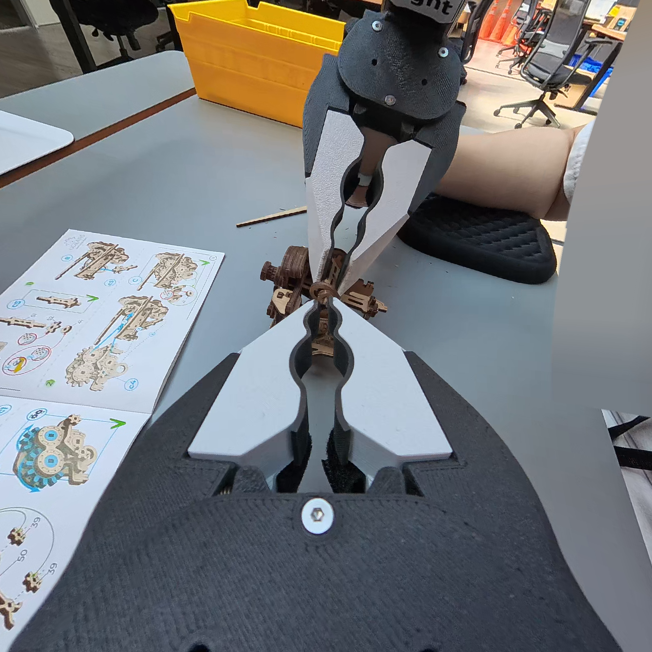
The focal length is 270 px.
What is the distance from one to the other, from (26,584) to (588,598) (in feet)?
0.903

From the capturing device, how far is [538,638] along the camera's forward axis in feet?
0.123

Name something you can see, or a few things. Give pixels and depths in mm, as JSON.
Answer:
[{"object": "yellow bin", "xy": [254, 60], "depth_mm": 391}, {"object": "thin wooden stick", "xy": [271, 216], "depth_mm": 297}, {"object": "open instruction booklet", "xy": [105, 317], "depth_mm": 203}, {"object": "grey table", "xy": [176, 176], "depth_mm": 323}, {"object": "small brown wooden model", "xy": [287, 278], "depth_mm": 161}]

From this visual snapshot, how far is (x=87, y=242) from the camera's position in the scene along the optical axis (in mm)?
244

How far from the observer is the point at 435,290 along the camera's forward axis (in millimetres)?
269

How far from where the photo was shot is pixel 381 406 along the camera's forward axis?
0.076 m

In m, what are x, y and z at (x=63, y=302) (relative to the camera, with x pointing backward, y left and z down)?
(-0.206, 0.198, -0.018)

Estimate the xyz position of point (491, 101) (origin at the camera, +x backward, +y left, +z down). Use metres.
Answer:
(-3.275, -1.986, -2.694)

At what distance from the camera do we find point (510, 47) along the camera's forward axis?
14.627 feet

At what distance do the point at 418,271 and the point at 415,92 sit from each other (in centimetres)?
15.4

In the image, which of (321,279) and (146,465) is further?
(321,279)

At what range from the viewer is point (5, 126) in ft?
1.075

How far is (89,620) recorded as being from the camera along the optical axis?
3.9cm

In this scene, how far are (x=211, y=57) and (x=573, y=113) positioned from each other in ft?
15.960

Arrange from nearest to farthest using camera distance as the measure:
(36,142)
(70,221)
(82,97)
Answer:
(70,221), (36,142), (82,97)

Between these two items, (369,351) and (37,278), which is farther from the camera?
(37,278)

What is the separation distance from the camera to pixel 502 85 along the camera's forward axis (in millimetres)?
3696

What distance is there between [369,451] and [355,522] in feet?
0.064
